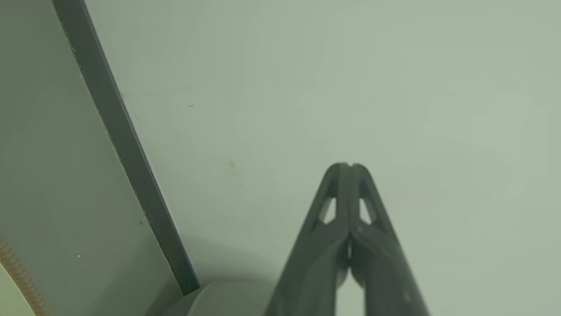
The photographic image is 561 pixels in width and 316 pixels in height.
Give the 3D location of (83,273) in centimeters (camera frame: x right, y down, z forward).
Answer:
(-32.5, 19.4, 67.5)

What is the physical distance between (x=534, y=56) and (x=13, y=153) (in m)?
0.762

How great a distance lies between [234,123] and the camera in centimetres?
67.8

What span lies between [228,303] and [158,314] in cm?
19.0

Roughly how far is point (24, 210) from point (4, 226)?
3.7 centimetres

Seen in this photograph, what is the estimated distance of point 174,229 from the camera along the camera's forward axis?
83.4 cm

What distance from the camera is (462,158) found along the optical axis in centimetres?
61.3

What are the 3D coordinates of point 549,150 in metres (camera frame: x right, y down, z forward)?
(0.452, -0.014, 0.567)

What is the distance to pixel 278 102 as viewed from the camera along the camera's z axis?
0.640 meters

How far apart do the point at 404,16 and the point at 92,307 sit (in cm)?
69.9

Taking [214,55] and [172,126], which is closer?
[214,55]

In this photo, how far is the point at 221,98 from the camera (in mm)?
660

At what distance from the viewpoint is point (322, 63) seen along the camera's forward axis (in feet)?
1.942

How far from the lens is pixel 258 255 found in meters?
0.823

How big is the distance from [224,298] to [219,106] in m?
0.388

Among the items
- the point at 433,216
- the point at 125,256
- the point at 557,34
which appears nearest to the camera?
the point at 557,34

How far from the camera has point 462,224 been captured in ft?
2.215

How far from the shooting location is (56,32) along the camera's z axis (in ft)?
2.119

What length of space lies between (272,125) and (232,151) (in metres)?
0.097

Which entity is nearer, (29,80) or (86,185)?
(29,80)

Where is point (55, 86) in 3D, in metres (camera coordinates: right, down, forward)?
(-0.350, -0.113, 0.645)

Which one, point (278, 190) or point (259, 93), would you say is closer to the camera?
point (259, 93)

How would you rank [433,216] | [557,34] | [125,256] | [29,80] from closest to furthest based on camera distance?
1. [557,34]
2. [29,80]
3. [433,216]
4. [125,256]
